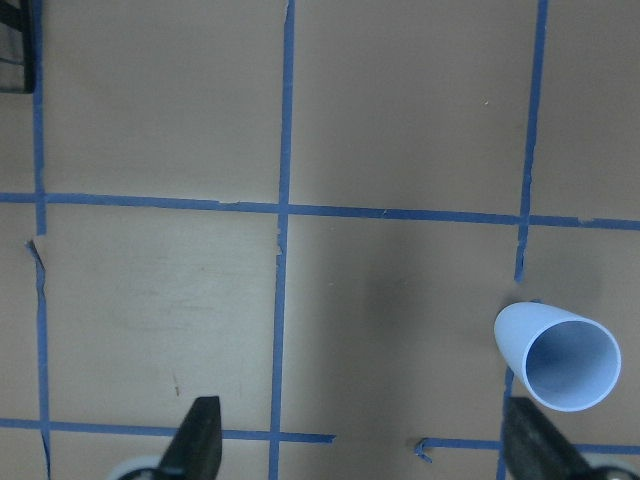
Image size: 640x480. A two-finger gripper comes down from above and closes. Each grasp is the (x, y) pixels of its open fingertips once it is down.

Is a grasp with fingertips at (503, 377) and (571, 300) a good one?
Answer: Yes

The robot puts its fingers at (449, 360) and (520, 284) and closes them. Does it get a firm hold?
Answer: No

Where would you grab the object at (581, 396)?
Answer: [[524, 395], [586, 310]]

